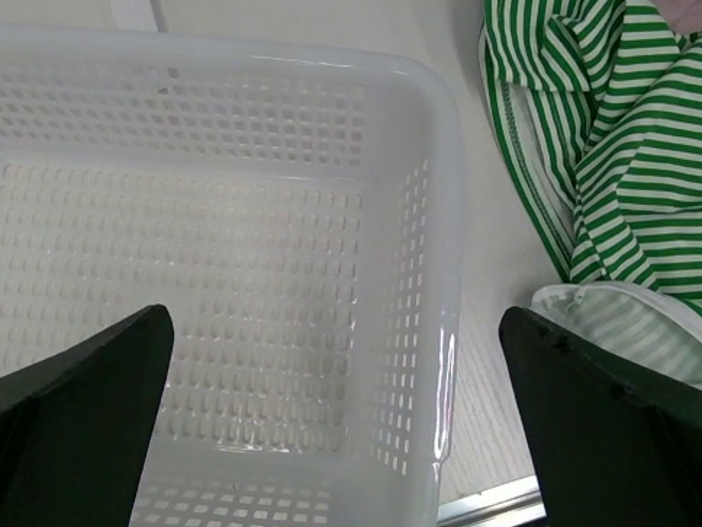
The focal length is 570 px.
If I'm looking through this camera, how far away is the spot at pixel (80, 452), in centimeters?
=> Approximately 10.0 centimeters.
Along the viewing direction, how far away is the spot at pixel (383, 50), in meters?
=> 0.413 meters or so.
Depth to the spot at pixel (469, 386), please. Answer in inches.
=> Looks like 14.5 inches.
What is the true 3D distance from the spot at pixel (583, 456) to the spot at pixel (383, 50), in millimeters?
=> ~364 millimeters
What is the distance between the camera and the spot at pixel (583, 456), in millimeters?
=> Estimated at 106 millimeters.
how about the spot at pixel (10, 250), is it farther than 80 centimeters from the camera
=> no
